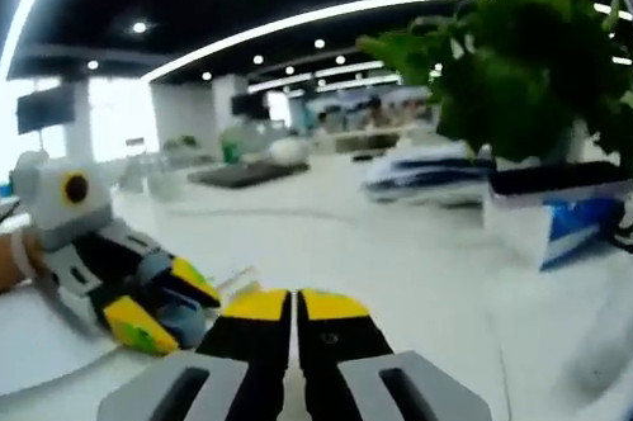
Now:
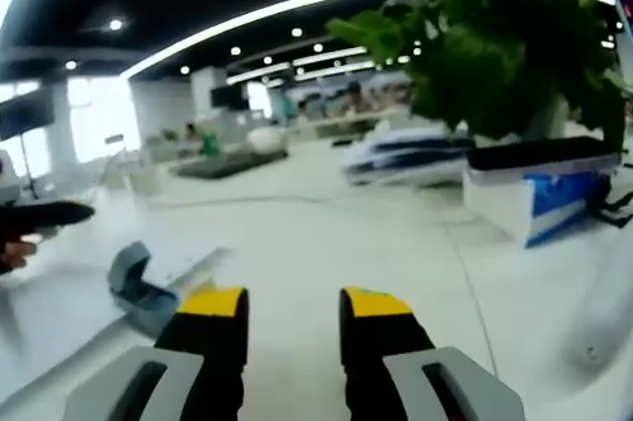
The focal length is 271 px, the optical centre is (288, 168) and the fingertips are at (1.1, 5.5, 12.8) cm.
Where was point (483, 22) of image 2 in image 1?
[509, 44]
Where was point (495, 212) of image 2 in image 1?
[514, 235]
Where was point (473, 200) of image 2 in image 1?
[493, 223]
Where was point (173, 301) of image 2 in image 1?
[194, 311]
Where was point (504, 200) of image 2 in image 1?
[522, 224]
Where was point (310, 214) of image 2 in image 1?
[331, 230]
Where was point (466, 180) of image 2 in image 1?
[486, 203]
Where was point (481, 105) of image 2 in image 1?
[504, 129]
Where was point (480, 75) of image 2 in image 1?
[504, 98]
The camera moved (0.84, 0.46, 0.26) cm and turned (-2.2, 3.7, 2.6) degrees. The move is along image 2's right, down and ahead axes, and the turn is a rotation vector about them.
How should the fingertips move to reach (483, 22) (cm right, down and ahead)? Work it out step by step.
In image 1: (509, 44)
Lens distortion: too large to triangulate
Depth by eye ≈ 17.0 cm
Right of the camera ≈ 17.8 cm
Down from the camera ≈ -13.3 cm
Offset = (right, down, depth) - fingertips = (17.8, -13.3, 17.0) - (1.1, 5.5, 12.8) = (16.7, -18.8, 4.2) cm
Would the fingertips close on that exact spot? no
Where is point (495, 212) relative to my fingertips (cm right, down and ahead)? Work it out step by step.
In image 1: (514, 235)
Lens distortion: too large to triangulate
Depth by eye ≈ 15.4 cm
Right of the camera ≈ 15.2 cm
Down from the camera ≈ 3.2 cm
Offset = (right, down, depth) - fingertips = (15.2, 3.2, 15.4) - (1.1, 5.5, 12.8) = (14.1, -2.3, 2.6) cm
Would the fingertips close on that exact spot? no
